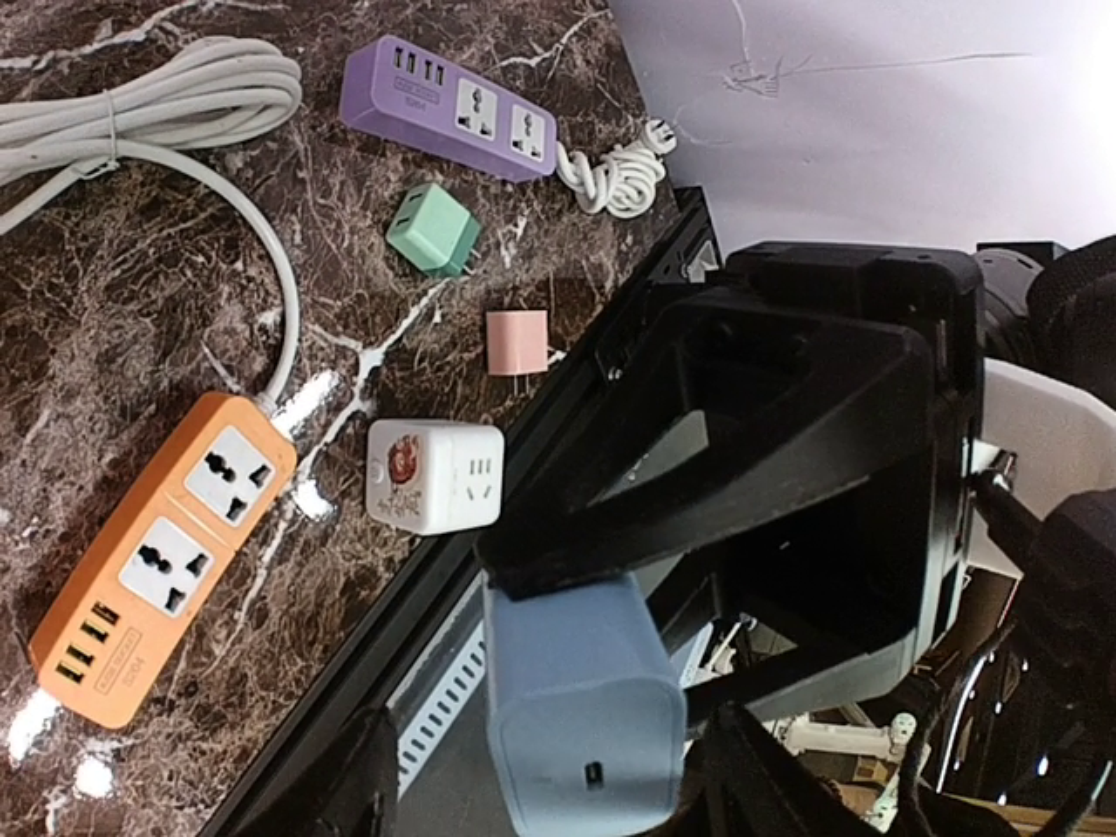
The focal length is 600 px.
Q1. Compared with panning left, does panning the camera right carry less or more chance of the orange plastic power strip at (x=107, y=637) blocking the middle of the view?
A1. less

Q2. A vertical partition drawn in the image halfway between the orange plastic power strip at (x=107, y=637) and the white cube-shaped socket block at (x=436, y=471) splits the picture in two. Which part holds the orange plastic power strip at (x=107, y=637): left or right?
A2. left

